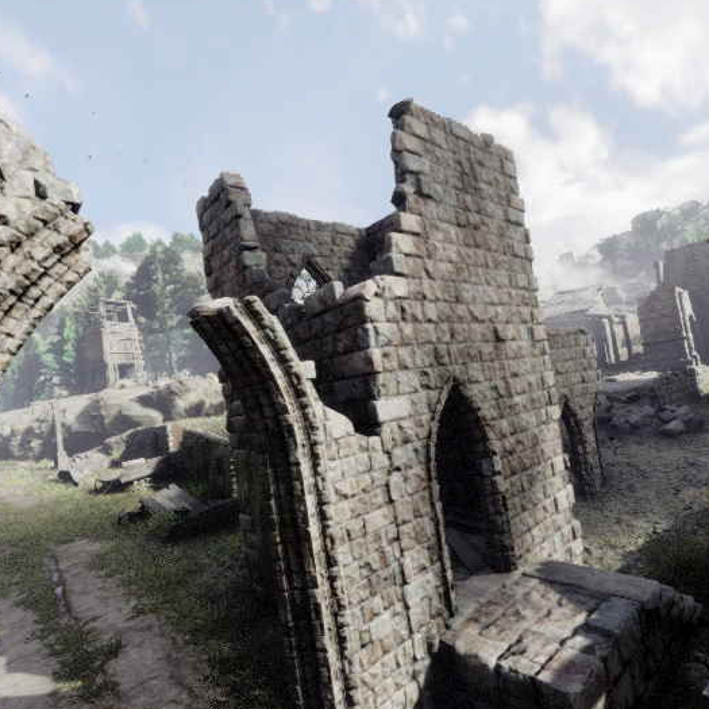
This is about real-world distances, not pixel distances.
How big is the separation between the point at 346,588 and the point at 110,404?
3390cm

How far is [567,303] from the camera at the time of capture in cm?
4448

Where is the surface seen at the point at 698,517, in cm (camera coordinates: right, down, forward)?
(973, 461, 1144)

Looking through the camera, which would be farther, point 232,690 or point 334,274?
point 334,274

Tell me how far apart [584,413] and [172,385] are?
29905mm

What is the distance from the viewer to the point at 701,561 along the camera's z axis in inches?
373

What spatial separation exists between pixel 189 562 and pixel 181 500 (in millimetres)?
5173

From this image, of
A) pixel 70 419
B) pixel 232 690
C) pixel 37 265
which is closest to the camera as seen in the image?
pixel 37 265

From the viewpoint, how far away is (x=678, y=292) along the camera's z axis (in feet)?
101

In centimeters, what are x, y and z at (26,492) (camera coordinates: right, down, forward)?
(-1729, 732, 2374)

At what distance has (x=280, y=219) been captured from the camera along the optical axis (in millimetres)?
13111

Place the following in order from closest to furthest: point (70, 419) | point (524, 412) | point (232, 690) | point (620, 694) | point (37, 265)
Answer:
1. point (37, 265)
2. point (620, 694)
3. point (232, 690)
4. point (524, 412)
5. point (70, 419)

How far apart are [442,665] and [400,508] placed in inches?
102

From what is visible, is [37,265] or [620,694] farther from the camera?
[620,694]

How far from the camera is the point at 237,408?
10.9m

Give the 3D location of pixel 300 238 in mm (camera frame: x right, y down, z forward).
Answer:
(-1612, -3535, 13482)

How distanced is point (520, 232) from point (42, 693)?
14.0m

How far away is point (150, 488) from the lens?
75.0ft

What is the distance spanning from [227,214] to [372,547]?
820 centimetres

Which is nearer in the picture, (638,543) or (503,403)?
(503,403)

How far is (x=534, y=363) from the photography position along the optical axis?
10251 millimetres

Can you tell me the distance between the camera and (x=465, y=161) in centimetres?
972

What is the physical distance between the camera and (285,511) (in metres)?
5.79
